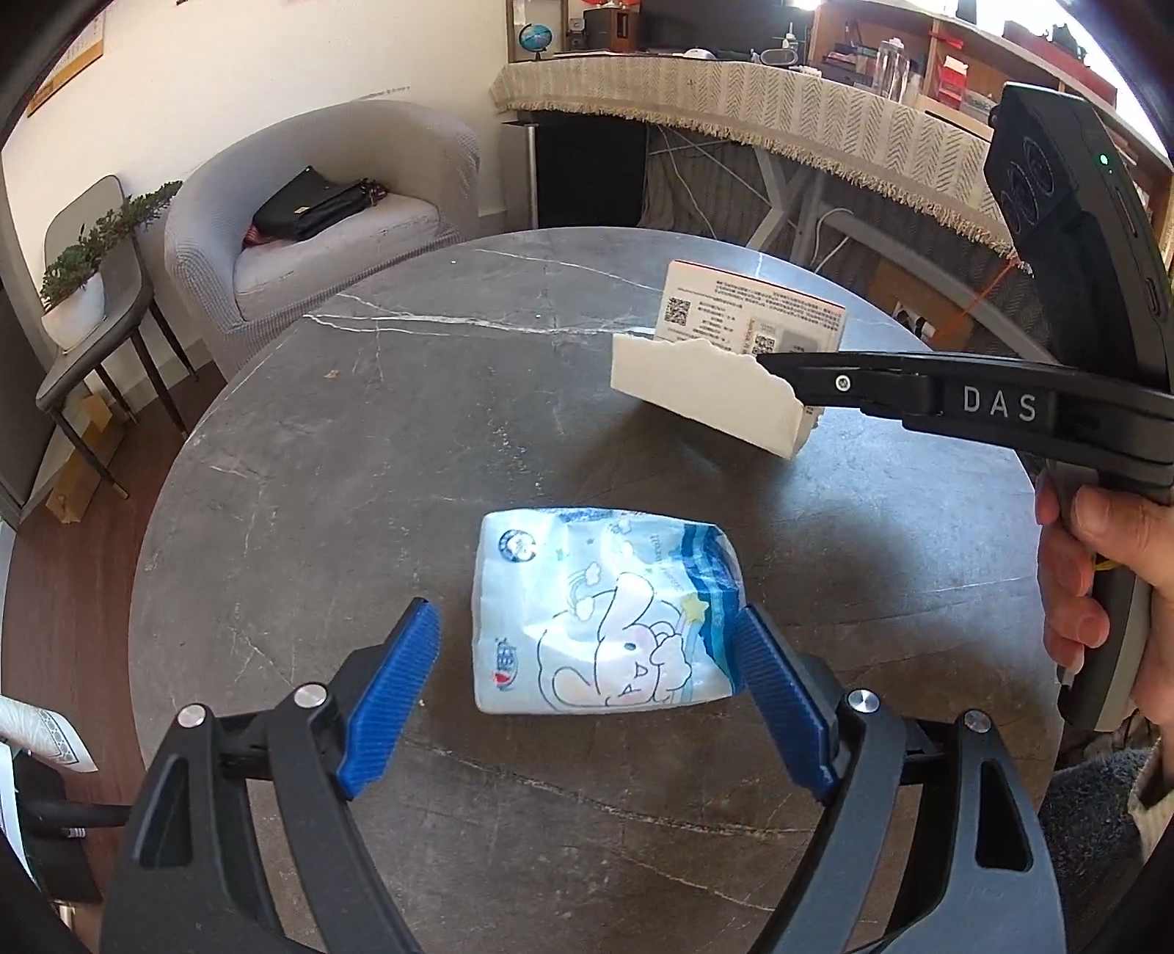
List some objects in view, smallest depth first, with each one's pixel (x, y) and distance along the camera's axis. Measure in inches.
1. blue tissue pack: [579, 610]; 4.3 in
2. gray chair: [428, 159]; 30.2 in
3. black handbag: [310, 203]; 31.1 in
4. brown cardboard box: [891, 286]; 32.0 in

